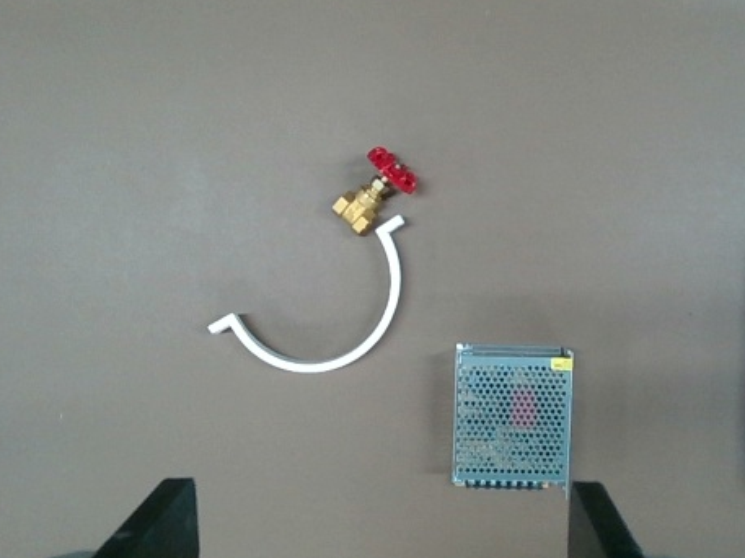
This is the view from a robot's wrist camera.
Question: What is the up/down distance the TCP must travel in the tool frame to align with the red-handled brass valve? Answer in centimetres.
Answer: 9.0 cm up relative to the gripper axis.

Question: How far is the red-handled brass valve displaced sideways from the gripper fingers? Answer in centimetres.
Answer: Maybe 4.7 cm left.

Question: how far away is the red-handled brass valve from the camera in this shot
Answer in centimetres.
Answer: 55.6 cm or so.

